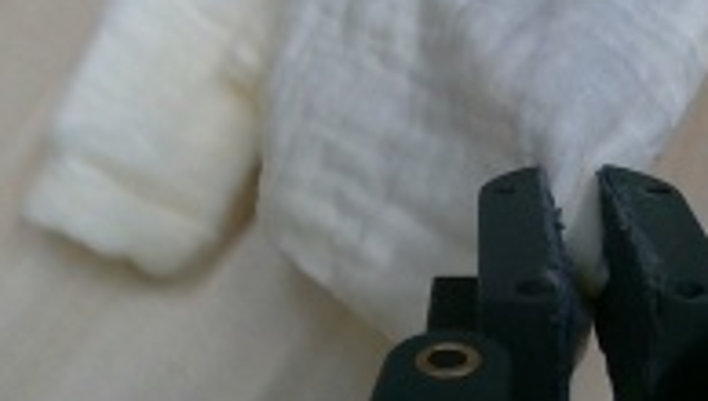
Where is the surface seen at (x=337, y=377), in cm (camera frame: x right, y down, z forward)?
(-0.2, 3.3, 15.3)

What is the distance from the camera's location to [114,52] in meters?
0.188

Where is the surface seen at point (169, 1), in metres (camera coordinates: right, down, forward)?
(-0.042, -0.046, 0.194)

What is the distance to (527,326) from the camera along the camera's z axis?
0.256ft

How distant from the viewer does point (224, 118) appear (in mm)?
181

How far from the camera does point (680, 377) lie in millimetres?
74

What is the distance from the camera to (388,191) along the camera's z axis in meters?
0.161

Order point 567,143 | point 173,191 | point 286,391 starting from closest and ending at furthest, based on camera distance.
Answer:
point 567,143 < point 286,391 < point 173,191

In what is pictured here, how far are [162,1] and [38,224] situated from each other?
58 millimetres

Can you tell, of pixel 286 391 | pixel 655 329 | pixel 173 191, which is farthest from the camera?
pixel 173 191

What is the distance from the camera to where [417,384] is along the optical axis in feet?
0.228

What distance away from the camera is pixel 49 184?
0.174m

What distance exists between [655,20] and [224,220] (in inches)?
3.85

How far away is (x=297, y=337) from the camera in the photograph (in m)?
0.158

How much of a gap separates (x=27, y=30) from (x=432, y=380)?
0.157m

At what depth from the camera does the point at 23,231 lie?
171 mm

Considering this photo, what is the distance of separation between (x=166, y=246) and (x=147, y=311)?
0.045 feet

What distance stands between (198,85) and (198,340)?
2.30 inches

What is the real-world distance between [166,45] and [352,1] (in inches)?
1.71

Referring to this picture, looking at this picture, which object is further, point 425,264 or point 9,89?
point 9,89

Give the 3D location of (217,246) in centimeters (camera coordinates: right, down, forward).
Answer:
(-2.7, 0.9, 16.8)

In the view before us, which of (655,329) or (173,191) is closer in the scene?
(655,329)

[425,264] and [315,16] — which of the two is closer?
[425,264]
